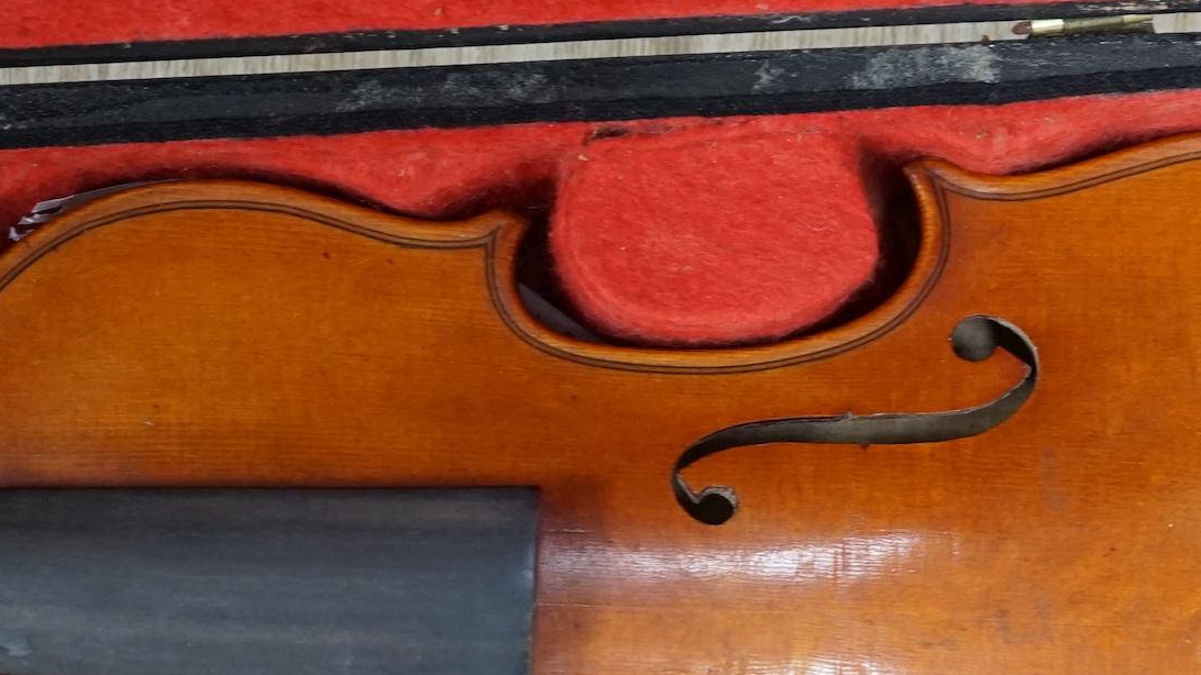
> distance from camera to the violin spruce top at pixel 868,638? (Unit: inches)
about 16.0 inches
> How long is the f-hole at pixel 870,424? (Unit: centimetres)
about 7.7 centimetres
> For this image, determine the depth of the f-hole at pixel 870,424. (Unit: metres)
about 0.409 metres
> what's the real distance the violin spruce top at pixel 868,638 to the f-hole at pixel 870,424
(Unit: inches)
about 1.6 inches
